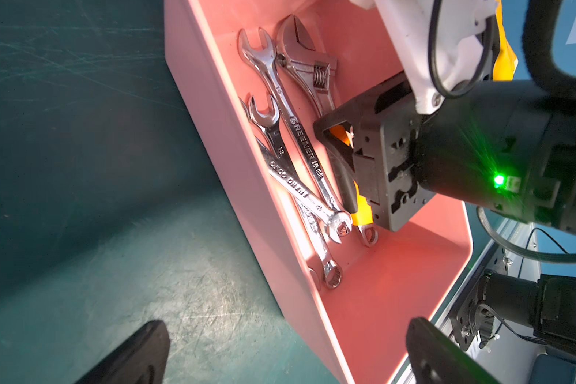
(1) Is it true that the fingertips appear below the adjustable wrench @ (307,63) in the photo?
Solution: Yes.
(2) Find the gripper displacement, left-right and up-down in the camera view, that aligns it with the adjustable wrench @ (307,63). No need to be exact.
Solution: Right by 1 centimetre, up by 7 centimetres.
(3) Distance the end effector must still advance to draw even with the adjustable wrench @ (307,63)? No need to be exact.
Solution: 15 centimetres.
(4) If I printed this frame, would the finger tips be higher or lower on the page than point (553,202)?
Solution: In the frame, the finger tips appear lower than point (553,202).
